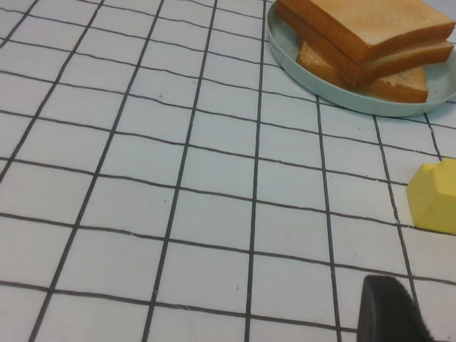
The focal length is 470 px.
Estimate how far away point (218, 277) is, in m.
0.246
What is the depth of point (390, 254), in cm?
28.3
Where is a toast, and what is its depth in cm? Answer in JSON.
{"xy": [371, 31], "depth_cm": 35.9}
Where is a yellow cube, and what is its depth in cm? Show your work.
Pixel: (448, 196)
Opposite edges: (442, 231), (454, 159)
Size in the image = sqrt((454 - 442)**2 + (231 - 159)**2) = 73 px
True size ~ 4.7 cm
Depth = focal length * true size / size in the image = 470 * 4.7 / 73 = 30.3 cm
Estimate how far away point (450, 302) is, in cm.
26.8
